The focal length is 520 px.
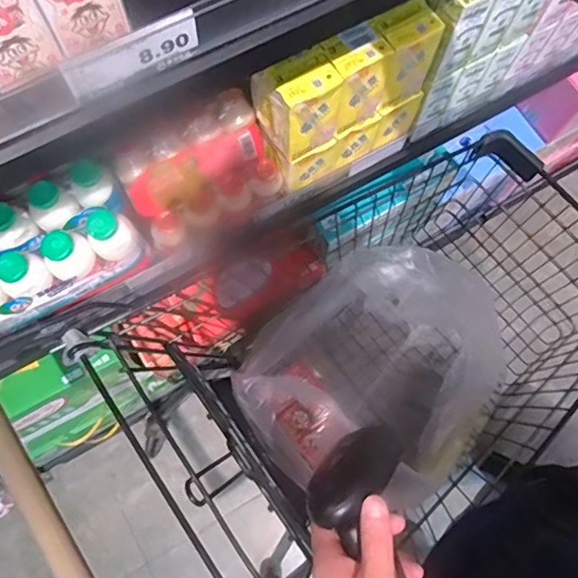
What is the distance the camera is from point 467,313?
83.2cm

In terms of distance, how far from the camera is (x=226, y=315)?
918 millimetres

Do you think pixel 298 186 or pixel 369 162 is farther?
pixel 369 162

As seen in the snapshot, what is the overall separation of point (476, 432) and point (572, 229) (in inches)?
12.61

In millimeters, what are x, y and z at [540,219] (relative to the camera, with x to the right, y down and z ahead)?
(380, -105, 799)

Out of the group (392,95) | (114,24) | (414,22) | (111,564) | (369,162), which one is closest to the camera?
(114,24)

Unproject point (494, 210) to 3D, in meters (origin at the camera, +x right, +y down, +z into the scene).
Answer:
(0.343, -0.131, 0.879)

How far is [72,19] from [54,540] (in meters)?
0.398

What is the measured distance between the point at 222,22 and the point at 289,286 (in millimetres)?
601

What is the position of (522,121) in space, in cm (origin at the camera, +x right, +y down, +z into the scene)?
(47.4, -34.0, 106.8)

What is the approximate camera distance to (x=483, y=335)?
828 mm

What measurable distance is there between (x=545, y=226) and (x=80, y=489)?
1.142m

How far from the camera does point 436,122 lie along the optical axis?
73.5 cm

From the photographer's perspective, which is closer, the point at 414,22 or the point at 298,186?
the point at 414,22

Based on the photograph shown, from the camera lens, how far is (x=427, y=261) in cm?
86.2

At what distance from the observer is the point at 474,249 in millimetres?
962

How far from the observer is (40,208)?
0.586 metres

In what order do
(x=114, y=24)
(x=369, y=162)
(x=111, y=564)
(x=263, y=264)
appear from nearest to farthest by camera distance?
(x=114, y=24), (x=369, y=162), (x=263, y=264), (x=111, y=564)

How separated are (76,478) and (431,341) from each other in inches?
35.28

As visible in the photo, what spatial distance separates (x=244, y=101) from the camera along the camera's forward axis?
0.604 meters

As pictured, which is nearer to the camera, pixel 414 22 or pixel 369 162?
pixel 414 22

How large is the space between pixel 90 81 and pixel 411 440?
783 millimetres

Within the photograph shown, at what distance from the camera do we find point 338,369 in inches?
37.27
